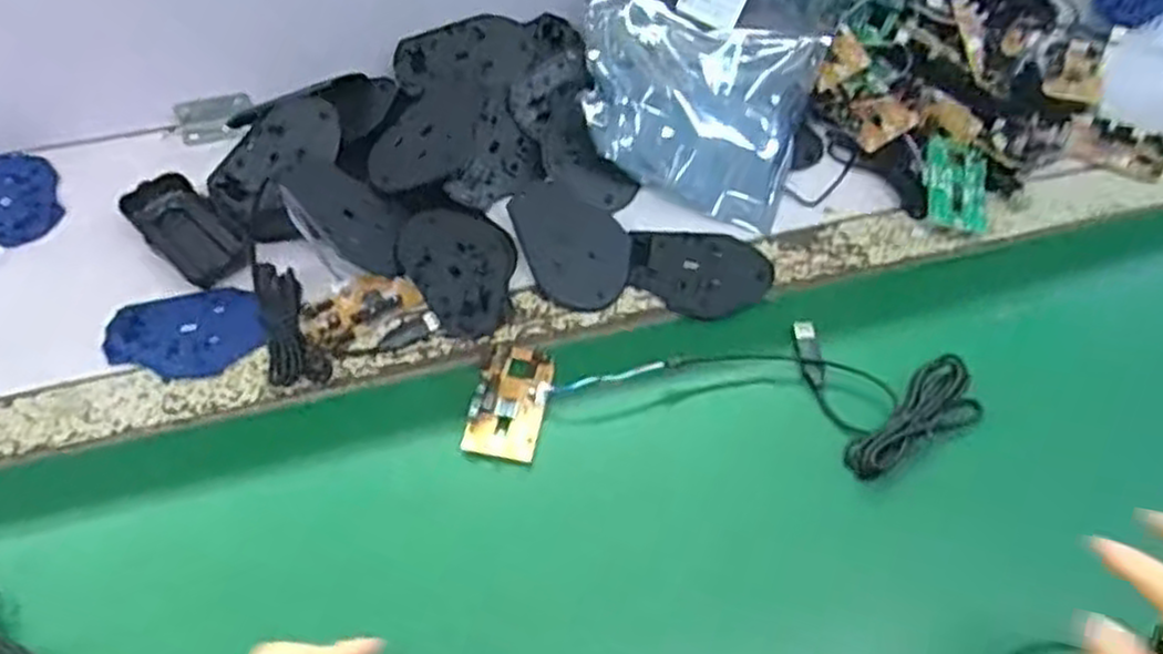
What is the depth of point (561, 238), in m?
0.593
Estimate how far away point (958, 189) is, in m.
0.626
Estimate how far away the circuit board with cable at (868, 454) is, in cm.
52.9
